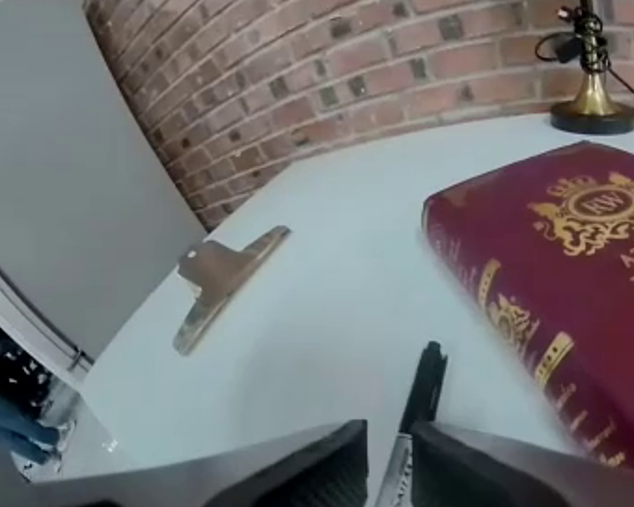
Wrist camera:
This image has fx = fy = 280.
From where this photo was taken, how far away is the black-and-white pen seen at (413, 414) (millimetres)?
113 millimetres.
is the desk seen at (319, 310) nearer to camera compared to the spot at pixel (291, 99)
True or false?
True.
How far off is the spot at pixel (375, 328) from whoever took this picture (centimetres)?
Roughly 17.0 centimetres.
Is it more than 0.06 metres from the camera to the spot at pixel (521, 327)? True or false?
True.
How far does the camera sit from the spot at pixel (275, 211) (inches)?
Somewhere near 17.4 inches.
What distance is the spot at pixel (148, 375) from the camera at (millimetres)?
Roughly 256 millimetres.
